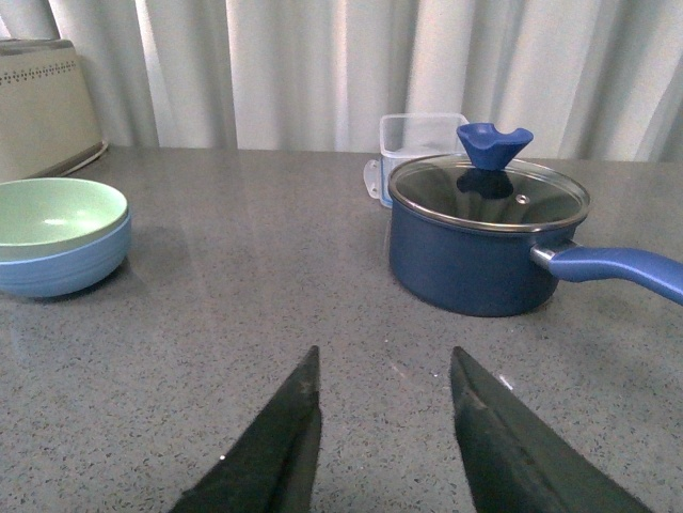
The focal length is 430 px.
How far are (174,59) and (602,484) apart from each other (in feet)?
2.686

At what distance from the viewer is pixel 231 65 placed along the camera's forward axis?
28.27 inches

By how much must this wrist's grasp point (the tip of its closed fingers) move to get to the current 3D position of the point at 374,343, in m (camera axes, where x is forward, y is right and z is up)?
(0.235, 0.017, -0.042)

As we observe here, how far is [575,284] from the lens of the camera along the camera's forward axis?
0.407 m

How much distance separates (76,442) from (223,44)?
668mm

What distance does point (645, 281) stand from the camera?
251 mm

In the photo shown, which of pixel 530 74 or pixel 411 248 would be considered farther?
pixel 530 74

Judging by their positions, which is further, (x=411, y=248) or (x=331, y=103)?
(x=331, y=103)

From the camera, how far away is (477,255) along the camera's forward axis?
329 mm

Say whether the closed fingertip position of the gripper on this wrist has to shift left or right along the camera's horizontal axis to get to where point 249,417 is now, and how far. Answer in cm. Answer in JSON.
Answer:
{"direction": "left", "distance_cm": 6.8}

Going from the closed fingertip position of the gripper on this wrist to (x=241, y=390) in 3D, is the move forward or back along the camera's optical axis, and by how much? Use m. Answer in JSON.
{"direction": "forward", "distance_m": 0.193}

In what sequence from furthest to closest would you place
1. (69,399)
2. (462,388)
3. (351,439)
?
(69,399) → (351,439) → (462,388)

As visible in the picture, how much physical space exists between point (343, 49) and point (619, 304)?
54.8 centimetres

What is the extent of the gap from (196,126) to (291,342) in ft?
1.934

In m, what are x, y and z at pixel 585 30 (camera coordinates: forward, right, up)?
(0.633, 0.366, 0.348)

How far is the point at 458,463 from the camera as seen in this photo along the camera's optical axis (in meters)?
0.247

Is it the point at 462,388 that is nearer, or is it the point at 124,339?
the point at 462,388

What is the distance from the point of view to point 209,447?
10.07 inches

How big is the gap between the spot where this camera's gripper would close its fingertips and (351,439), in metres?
0.182

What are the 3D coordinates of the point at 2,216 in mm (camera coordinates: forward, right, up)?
(408, -329, 44)

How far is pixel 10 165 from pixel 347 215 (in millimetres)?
468

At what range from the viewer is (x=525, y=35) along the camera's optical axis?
0.654 meters

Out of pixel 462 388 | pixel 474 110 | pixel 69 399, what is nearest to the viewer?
pixel 462 388

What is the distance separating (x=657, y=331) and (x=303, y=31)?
2.119ft

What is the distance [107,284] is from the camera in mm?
404

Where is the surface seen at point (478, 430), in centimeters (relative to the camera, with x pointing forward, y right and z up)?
(8.1, 2.6, -3.2)

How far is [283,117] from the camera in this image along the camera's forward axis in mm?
763
